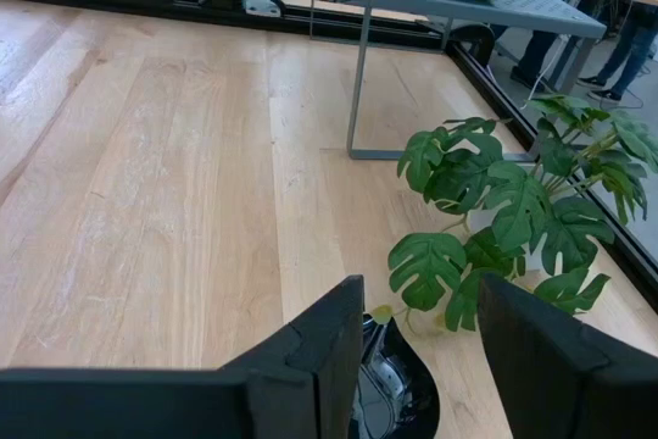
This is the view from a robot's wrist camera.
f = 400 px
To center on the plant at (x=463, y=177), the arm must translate right.
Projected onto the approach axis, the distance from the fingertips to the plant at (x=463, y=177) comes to 17 centimeters.
